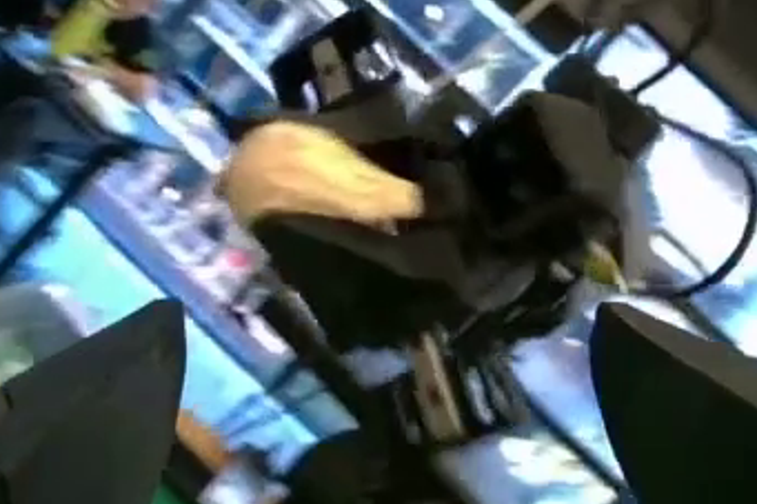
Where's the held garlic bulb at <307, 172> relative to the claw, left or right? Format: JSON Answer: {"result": "left"}
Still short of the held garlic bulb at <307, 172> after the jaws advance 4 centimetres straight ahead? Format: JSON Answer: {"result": true}
